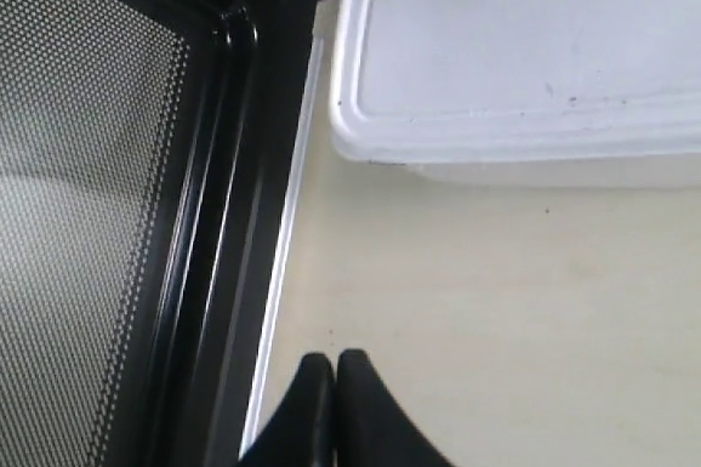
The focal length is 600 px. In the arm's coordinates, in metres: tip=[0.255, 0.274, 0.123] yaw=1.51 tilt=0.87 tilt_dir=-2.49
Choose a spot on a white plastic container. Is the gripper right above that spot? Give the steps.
White plastic container: pixel (497, 75)
Going straight down, the gripper lands at: (554, 404)
Error right in the image ≈ 0.008 m (measured in the arm's xy plane; from this camera angle, the point appears left of the landing spot)
Error up in the image ≈ 0.108 m
Image right, in the arm's axes = (cos(yaw), sin(yaw)) = (cos(1.51), sin(1.51)) = (0.061, 0.998)
Image up, in the arm's axes = (-sin(yaw), cos(yaw)) = (-0.998, 0.061)
Move = error right × image right + error up × image up = 0.008 × (0.061, 0.998) + 0.108 × (-0.998, 0.061) = (-0.107, 0.015) m
New position = tip + move = (0.255, 0.274) + (-0.107, 0.015) = (0.148, 0.289) m
Distance to move = √((-0.107)² + 0.015²) = 0.108 m
Lined up (within 0.02 m)? 0.108 ≥ 0.02, so no
